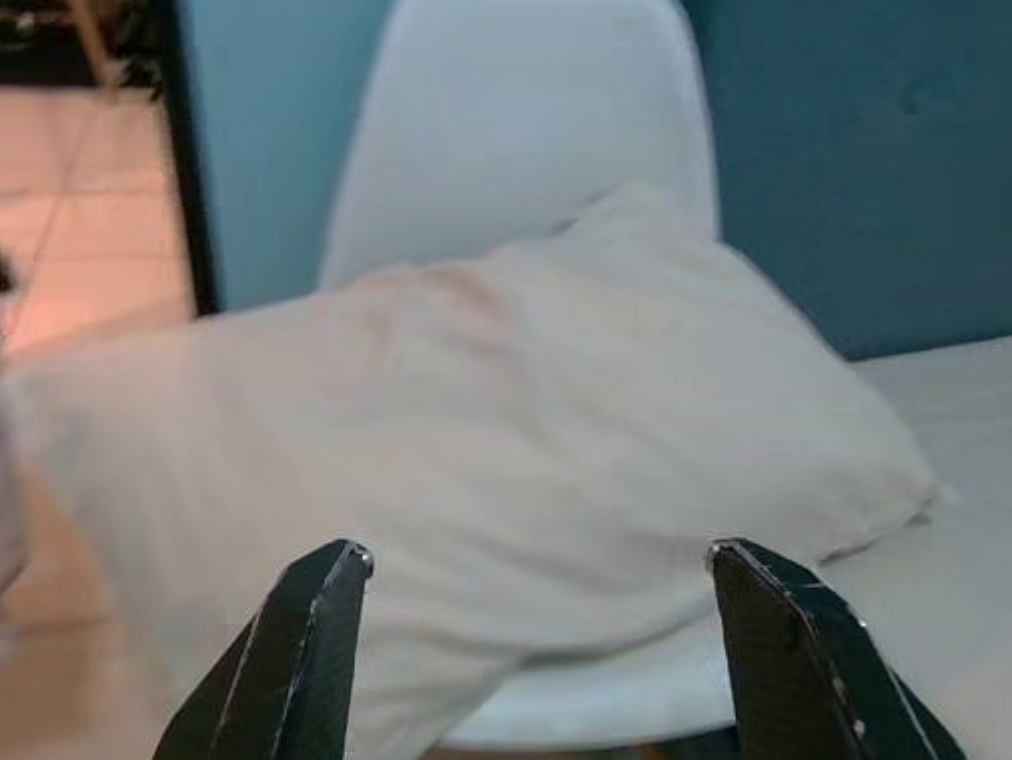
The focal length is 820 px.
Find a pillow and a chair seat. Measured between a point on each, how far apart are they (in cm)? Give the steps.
Pillow: at (538, 422), depth ≈ 53.5 cm
Chair seat: at (664, 688), depth ≈ 55.0 cm
Difference in the image plane ≈ 19.8 cm
Depth difference = 55.0 - 53.5 = 1.5 cm
Distance = sqrt(difference in the image plane^2 + depth difference^2) = sqrt(19.8^2 + 1.5^2) = 19.9 cm
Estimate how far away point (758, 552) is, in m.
0.11
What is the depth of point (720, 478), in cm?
53.7
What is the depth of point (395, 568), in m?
0.49
